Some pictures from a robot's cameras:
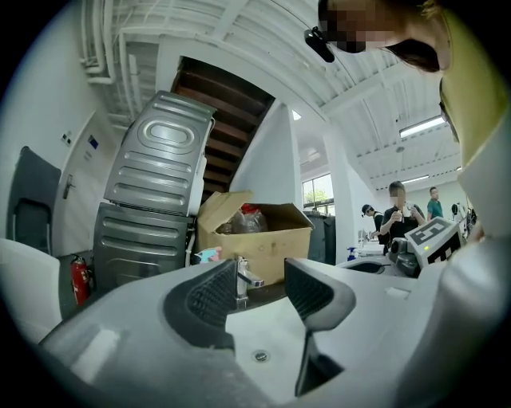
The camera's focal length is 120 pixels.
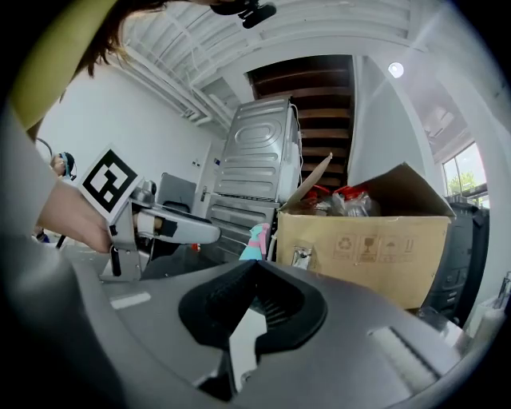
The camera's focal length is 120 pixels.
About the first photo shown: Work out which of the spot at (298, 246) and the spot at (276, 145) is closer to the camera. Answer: The spot at (298, 246)
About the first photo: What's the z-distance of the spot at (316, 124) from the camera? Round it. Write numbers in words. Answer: One hundred fifty-two centimetres
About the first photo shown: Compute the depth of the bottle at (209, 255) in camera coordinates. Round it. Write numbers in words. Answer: Thirty-four centimetres
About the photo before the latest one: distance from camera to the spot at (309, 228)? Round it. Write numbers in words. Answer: Sixty-five centimetres
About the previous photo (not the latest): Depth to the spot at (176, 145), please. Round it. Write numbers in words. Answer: Fifty-nine centimetres
